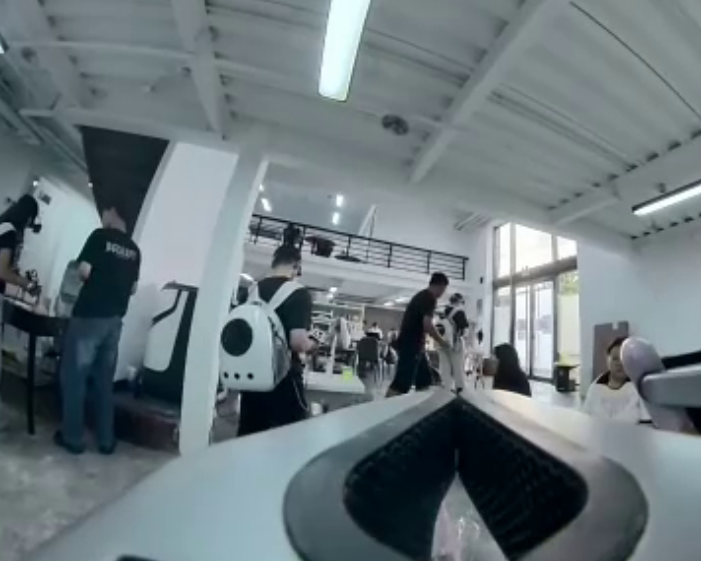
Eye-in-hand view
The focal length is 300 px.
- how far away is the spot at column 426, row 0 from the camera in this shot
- It's roughly 45.3in from the lens.
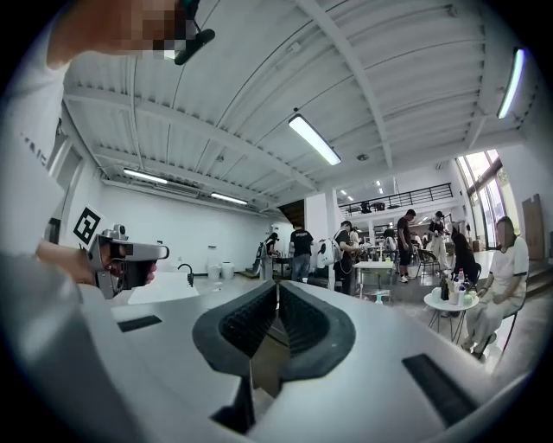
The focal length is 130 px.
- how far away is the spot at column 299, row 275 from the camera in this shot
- It's roughly 112.0in from the lens.
